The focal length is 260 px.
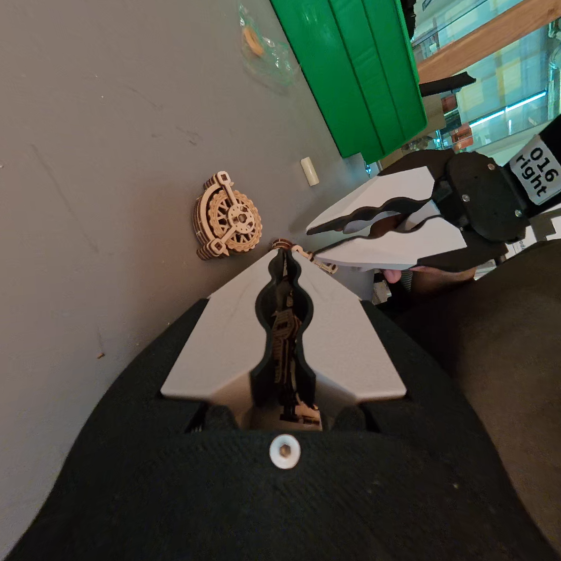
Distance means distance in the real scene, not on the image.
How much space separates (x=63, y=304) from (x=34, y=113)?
0.066 meters

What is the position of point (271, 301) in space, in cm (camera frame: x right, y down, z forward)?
(-0.3, 0.8, 10.3)

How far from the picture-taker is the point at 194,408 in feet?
0.205

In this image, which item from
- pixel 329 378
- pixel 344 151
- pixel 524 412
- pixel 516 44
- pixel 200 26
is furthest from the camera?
pixel 516 44

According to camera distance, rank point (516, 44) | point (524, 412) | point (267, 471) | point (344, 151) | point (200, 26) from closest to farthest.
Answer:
point (267, 471) < point (200, 26) < point (524, 412) < point (344, 151) < point (516, 44)

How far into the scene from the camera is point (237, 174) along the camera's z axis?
0.165 m

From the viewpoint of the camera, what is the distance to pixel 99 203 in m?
0.100

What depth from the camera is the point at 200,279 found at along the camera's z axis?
0.129 meters

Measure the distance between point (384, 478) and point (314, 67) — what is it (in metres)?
0.352

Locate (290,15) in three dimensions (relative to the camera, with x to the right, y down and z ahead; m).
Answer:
(0.011, -0.264, 0.251)

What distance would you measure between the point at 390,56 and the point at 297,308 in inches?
11.23

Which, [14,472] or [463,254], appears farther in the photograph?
[463,254]

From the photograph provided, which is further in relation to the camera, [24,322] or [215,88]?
[215,88]

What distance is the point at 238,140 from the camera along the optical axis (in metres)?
0.173

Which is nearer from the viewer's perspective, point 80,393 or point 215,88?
point 80,393

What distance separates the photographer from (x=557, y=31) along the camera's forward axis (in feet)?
11.547

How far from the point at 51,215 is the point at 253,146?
13.5 centimetres

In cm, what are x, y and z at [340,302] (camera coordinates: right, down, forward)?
(2.2, 0.8, 9.4)

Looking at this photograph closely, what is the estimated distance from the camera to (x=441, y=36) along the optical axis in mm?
3851

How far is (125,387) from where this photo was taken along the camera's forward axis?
0.222ft

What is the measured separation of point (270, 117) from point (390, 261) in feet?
0.506

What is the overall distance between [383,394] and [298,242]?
15.8 centimetres

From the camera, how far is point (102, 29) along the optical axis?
0.370 feet
